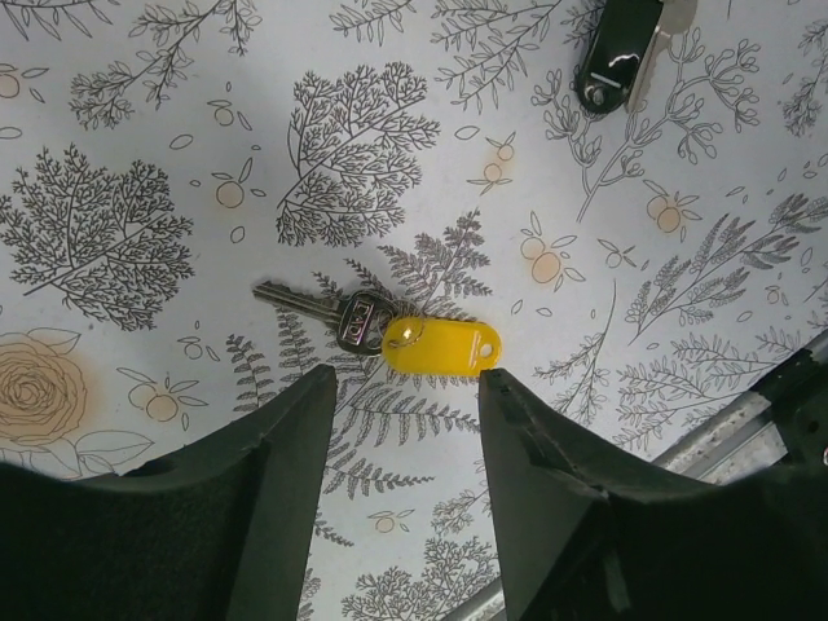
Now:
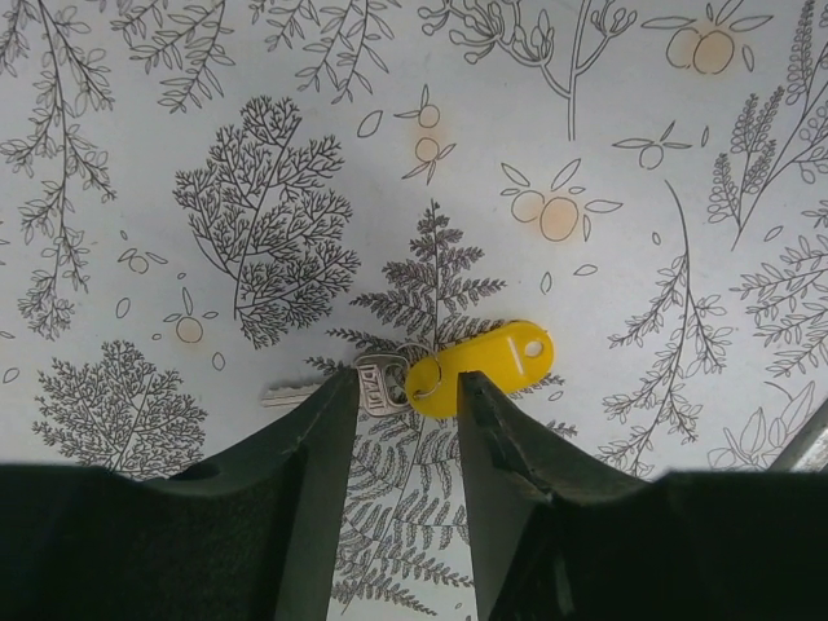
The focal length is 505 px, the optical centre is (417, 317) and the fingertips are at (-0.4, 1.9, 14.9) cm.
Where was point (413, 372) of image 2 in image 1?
[395, 325]
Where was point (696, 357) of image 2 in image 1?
[578, 409]
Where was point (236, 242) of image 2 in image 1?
[319, 150]
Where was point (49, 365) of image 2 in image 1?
[62, 148]
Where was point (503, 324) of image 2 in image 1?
[475, 321]
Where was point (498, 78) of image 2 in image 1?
[557, 157]
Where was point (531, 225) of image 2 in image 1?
[527, 262]
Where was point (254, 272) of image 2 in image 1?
[318, 180]
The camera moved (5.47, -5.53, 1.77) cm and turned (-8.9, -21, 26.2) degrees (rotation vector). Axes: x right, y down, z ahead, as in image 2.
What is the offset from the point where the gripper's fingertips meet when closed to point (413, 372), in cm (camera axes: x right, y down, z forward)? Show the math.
In image 1: (395, 325)
Lens distortion: small
With the camera's turn undone = (395, 325) rotated by (8.9, 21, -26.2) degrees = (568, 212)
Shift in y = 212 - 372 = -160 px
Pixels from centre = 212 - 317 = -105 px
Depth = (focal length * move down - pixels from centre * move ahead) / shift = (505 * (-5.53) - (-105) * 1.77) / (-160) = (-2792.65 - (-185.85)) / (-160) = -2606.8 / (-160) = 16.3 cm
Right of the camera = (x - centre x) * depth / focal length = (413 - 417) * 16.3 / 505 = -0.1 cm
Down from the camera = (y - centre y) * depth / focal length = (372 - 317) * 16.3 / 505 = 1.8 cm
Offset = (right, down, depth) - fingertips = (-0.1, 1.8, 16.3) - (-0.4, 1.9, 14.9) = (0.3, -0.1, 1.4) cm
Between the fingers? maybe
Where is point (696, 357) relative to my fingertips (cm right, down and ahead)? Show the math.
In image 1: (578, 409)
Lens distortion: small
With the camera's turn undone = (578, 409) rotated by (8.9, 21, -26.2) degrees = (826, 197)
Shift in y = 197 - 357 = -160 px
Pixels from centre = 197 - 317 = -120 px
Depth = (focal length * move down - pixels from centre * move ahead) / shift = (505 * (-5.53) - (-120) * 1.77) / (-160) = (-2792.65 - (-212.4)) / (-160) = -2580.25 / (-160) = 16.1 cm
Right of the camera = (x - centre x) * depth / focal length = (696 - 417) * 16.1 / 505 = 8.9 cm
Down from the camera = (y - centre y) * depth / focal length = (357 - 317) * 16.1 / 505 = 1.3 cm
Offset = (right, down, depth) - fingertips = (8.9, 1.3, 16.1) - (-0.4, 1.9, 14.9) = (9.3, -0.6, 1.2) cm
Between the fingers? no
